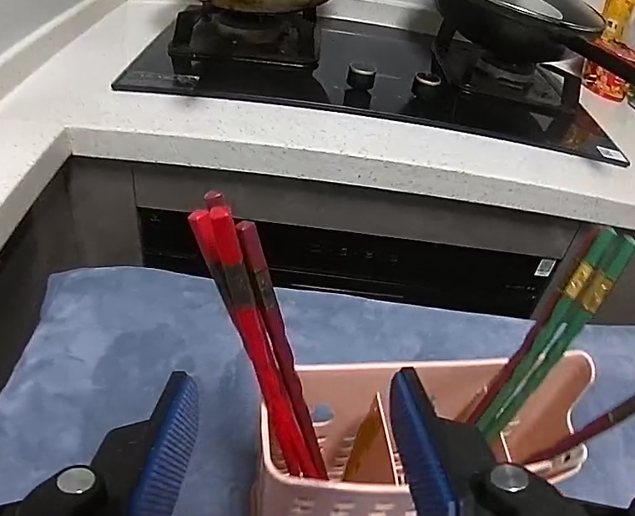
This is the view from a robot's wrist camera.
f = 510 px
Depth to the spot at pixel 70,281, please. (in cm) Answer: approximately 45.1 centimetres
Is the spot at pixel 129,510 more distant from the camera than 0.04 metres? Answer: yep
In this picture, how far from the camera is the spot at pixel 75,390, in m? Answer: approximately 0.363 metres
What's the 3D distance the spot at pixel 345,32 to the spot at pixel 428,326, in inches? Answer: approximately 26.1 inches
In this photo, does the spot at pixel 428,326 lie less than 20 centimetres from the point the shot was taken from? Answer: nope
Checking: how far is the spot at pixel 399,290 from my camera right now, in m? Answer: approximately 0.731 metres
